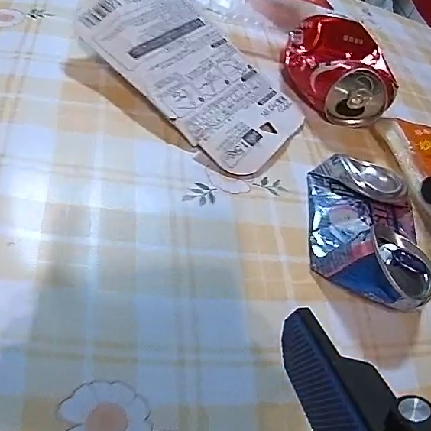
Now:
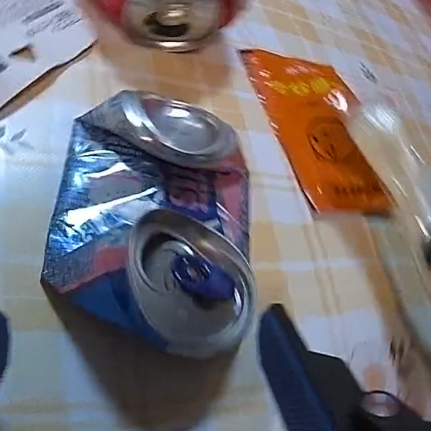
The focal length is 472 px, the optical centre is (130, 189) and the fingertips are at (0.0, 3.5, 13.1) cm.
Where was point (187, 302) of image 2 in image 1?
[405, 275]
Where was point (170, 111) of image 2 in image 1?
[365, 168]
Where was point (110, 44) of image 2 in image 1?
[313, 121]
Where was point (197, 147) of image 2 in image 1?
[388, 189]
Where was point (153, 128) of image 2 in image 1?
[363, 178]
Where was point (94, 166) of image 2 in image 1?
[327, 202]
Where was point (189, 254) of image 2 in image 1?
[402, 250]
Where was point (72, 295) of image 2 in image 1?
[333, 278]
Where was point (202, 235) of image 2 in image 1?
[402, 242]
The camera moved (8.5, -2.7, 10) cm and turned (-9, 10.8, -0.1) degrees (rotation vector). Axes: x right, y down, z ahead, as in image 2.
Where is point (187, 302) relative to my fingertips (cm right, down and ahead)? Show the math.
Same point in image 1: (405, 275)
Lens distortion: too large to triangulate
Estimated depth: about 14.7 cm
Right of the camera = (x - centre x) * depth / focal length = (187 - 130) * 14.7 / 472 = 1.8 cm
Down from the camera = (y - centre y) * depth / focal length = (302 - 189) * 14.7 / 472 = 3.5 cm
From the fingertips = (right, down, depth) - fingertips = (1.8, 3.5, 14.7) - (0.0, 3.5, 13.1) = (1.8, 0.0, 1.6) cm
If I closed now, would that point be between the fingertips? no
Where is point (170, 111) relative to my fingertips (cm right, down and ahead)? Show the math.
Same point in image 1: (365, 168)
Lens distortion: too large to triangulate
Estimated depth: about 21.2 cm
Right of the camera = (x - centre x) * depth / focal length = (170 - 130) * 21.2 / 472 = 1.8 cm
Down from the camera = (y - centre y) * depth / focal length = (111 - 189) * 21.2 / 472 = -3.5 cm
From the fingertips = (right, down, depth) - fingertips = (1.8, -3.5, 21.2) - (0.0, 3.5, 13.1) = (1.8, -7.0, 8.1) cm
If I closed now, would that point be between the fingertips? no
